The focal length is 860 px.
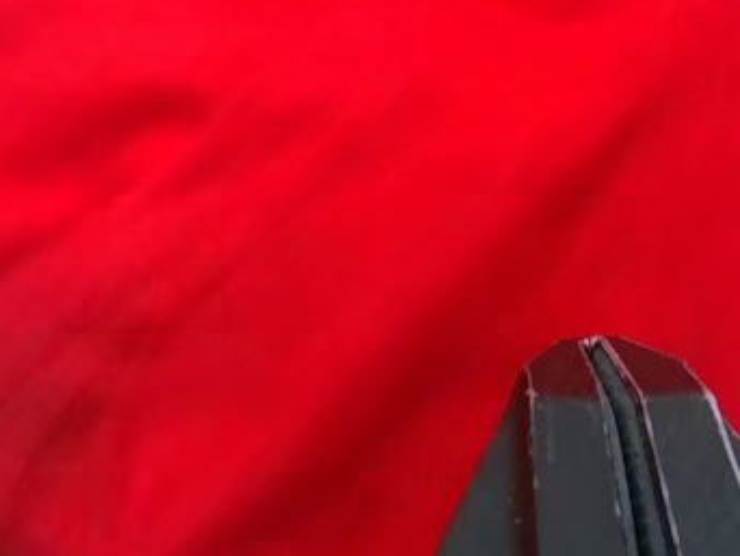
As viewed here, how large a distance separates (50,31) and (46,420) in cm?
6.9

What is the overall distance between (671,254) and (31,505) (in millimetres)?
82

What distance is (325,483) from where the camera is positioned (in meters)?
0.09

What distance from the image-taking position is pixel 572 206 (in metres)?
0.11

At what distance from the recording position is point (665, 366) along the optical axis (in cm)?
7.5

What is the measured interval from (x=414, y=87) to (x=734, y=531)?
85 millimetres

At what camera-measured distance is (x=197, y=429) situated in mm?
100

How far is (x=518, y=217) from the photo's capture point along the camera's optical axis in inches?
4.32

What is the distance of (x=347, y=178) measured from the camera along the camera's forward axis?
11.9 centimetres

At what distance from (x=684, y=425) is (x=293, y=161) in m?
0.07

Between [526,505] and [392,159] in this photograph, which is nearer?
[526,505]

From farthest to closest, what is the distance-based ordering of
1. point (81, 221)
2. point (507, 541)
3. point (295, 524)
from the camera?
point (81, 221)
point (295, 524)
point (507, 541)

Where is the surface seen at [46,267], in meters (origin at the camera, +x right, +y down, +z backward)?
(-0.041, -0.001, -0.117)

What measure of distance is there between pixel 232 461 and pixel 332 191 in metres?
0.04

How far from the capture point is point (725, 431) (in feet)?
0.21

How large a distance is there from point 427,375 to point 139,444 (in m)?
0.03

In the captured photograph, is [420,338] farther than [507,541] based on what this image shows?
Yes

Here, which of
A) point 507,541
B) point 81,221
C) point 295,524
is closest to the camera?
point 507,541

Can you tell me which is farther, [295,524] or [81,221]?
[81,221]

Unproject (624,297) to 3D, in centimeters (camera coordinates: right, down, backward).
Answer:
(3.2, 0.2, -10.5)

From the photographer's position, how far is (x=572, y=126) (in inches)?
4.56

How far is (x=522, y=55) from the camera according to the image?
0.417ft

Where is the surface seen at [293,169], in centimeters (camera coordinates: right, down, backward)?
(-1.0, -1.5, -12.0)
